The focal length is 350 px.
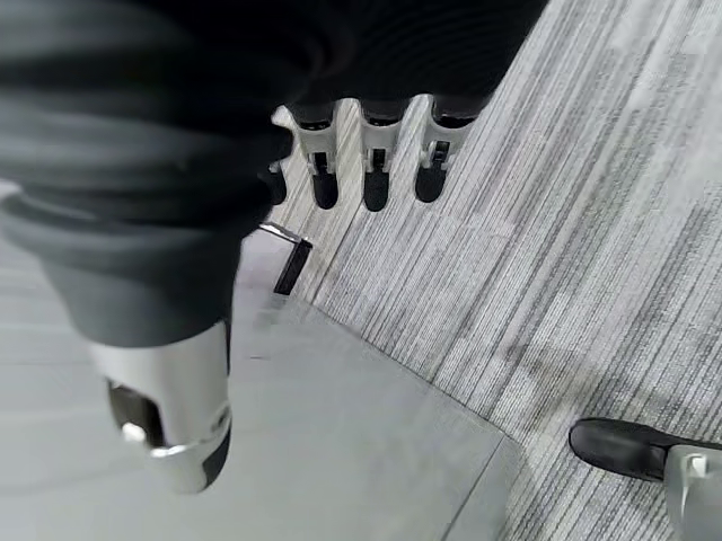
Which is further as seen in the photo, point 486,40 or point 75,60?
point 486,40

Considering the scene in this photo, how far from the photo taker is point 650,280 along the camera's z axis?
480 mm

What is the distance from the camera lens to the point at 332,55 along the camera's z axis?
68 millimetres

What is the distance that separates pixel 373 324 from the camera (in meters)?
0.681

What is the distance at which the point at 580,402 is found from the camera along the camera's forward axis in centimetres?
50.0

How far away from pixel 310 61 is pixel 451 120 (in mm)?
86

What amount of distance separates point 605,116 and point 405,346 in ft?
1.565

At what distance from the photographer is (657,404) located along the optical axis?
458 millimetres

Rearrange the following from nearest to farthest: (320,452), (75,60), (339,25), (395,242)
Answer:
1. (75,60)
2. (339,25)
3. (320,452)
4. (395,242)

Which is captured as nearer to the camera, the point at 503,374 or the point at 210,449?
the point at 210,449

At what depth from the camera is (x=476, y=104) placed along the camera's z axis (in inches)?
3.82

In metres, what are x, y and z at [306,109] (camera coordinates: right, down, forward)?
(-0.014, -0.068, 0.135)

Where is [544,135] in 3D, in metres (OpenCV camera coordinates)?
(0.328, -0.247, 0.577)

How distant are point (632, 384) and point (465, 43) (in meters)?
0.570

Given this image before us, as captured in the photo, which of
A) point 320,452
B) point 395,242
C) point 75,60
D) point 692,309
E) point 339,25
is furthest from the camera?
point 395,242

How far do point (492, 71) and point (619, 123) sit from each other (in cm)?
61.2

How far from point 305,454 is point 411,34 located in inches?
10.32

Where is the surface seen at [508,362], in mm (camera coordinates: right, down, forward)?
(259, 117, 555)

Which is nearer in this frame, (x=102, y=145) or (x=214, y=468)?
(x=102, y=145)

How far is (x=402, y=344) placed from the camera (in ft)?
2.125

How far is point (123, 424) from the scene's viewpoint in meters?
0.070

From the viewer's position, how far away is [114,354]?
0.063 m

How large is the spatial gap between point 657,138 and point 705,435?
0.402m
